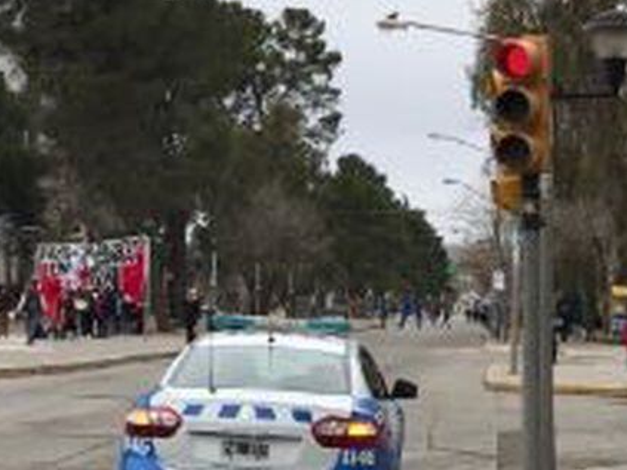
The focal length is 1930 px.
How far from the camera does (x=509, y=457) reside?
71.4 ft

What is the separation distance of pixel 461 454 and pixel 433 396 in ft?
39.8

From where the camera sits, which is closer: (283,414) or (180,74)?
(283,414)

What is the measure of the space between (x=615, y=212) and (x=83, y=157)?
796 inches

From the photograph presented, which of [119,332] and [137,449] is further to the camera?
[119,332]

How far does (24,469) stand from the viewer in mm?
18302

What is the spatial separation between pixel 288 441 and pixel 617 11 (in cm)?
514

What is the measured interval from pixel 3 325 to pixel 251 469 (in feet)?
158

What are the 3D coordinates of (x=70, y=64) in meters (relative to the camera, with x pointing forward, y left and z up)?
(73.14, 9.21, 6.46)

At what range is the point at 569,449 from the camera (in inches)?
919

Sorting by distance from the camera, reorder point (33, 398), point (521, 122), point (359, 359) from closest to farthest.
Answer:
point (521, 122) < point (359, 359) < point (33, 398)

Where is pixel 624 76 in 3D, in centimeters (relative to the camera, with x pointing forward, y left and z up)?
(1452, -234, 119)

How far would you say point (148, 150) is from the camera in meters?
74.2

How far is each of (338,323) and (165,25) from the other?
56920 mm

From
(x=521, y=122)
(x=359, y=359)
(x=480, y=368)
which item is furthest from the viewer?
(x=480, y=368)

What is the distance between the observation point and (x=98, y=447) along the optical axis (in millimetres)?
21104

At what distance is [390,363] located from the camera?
49168mm

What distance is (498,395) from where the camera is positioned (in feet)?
117

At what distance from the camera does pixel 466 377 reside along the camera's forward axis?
4231 centimetres

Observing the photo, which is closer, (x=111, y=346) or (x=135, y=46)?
(x=111, y=346)

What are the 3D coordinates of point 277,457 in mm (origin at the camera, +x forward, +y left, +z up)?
(12108, 222, -1385)

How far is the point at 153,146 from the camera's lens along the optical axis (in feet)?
245

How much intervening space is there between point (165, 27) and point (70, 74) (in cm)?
422
